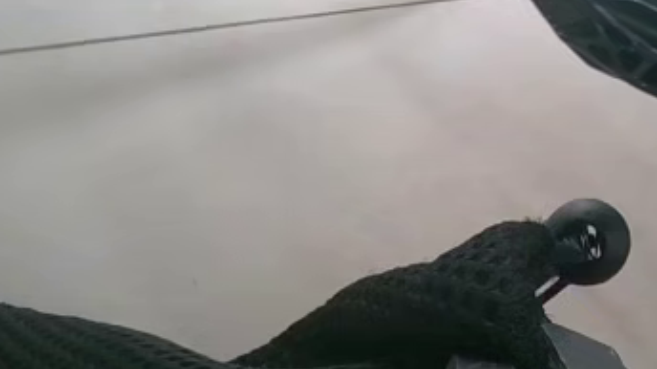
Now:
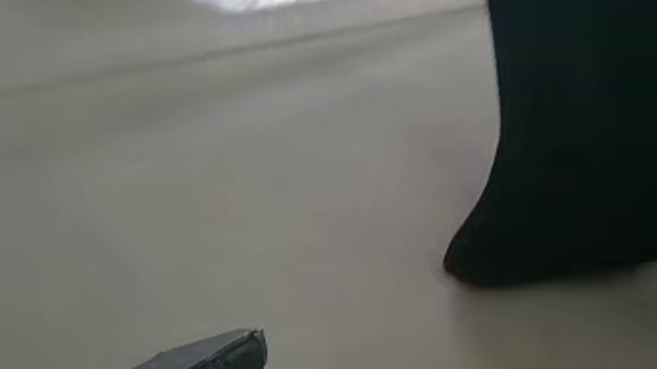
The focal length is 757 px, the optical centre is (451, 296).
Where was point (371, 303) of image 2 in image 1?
out of view
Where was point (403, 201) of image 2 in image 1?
[295, 276]
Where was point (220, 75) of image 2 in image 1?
[101, 84]
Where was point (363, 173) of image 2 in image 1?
[255, 236]
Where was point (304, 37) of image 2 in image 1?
[198, 36]
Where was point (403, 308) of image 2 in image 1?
out of view
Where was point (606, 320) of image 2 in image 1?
out of view
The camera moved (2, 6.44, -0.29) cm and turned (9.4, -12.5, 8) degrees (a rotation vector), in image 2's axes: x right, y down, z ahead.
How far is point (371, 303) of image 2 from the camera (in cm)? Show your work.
In image 1: out of view, so can't triangulate
Depth ≈ 20.0 cm
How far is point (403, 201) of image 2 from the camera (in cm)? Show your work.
In image 1: (295, 276)
Lens distortion: small
With the camera's turn undone = (295, 276) rotated by (-9.4, 12.5, -8) degrees = (469, 410)
Disparity in y = 410 - 201 = 209 px
Pixels from centre = 410 - 296 = 114 px
Depth = (focal length × move down - pixels from centre × move ahead) / disparity = (757 × 6.44 - 114 × (-0.29)) / 209 = (4875.08 - (-33.06)) / 209 = 4908.14 / 209 = 23.5 cm
